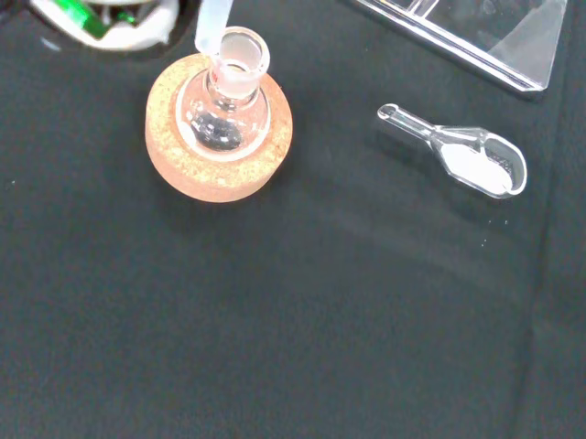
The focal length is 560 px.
What's the range from the camera to the scoop near (x=462, y=164)?
1. 80.5 centimeters 2. 54.3 centimeters 3. 36.6 centimeters
Answer: 3
Estimate the distance between the camera and the surface at (x=37, y=133).
1. 16.6 centimeters 2. 30.0 centimeters 3. 54.1 centimeters
Answer: 2
Pick the farther one: the surface at (x=569, y=216) or the surface at (x=58, y=328).
1. the surface at (x=569, y=216) 2. the surface at (x=58, y=328)
Answer: 1
